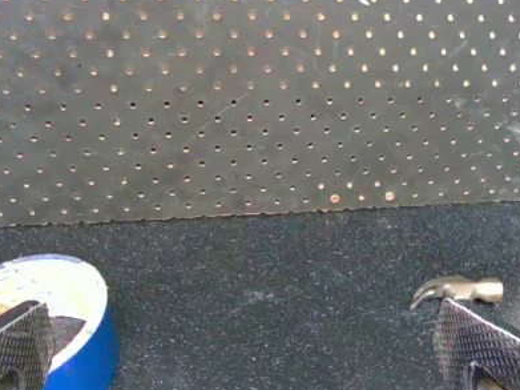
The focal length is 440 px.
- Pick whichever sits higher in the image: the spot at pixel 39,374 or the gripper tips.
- the gripper tips
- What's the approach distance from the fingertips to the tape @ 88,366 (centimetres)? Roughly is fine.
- 7 centimetres
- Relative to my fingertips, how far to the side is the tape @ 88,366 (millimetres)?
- left 81 millimetres
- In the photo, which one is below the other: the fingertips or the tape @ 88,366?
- the tape @ 88,366
